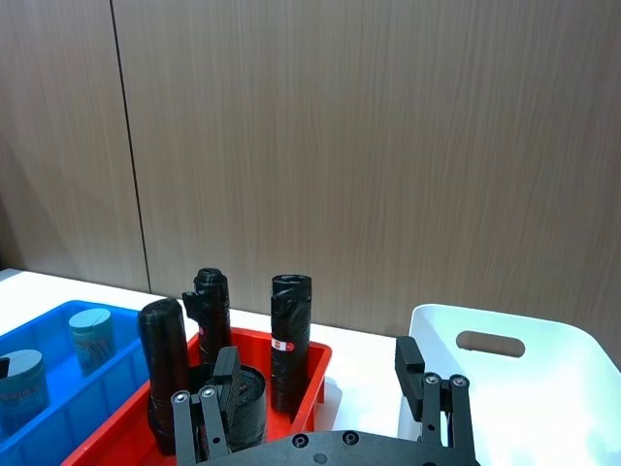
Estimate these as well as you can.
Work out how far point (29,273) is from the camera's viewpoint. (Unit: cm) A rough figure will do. Point (29,273) sits about 81 cm away.
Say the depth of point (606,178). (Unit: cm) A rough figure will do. Around 46 cm.
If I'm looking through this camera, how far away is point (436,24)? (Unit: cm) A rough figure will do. 47 cm from the camera.
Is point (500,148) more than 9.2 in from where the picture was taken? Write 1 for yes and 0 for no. 1
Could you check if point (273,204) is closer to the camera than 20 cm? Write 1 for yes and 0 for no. 0
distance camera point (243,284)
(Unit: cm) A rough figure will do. Around 67 cm.
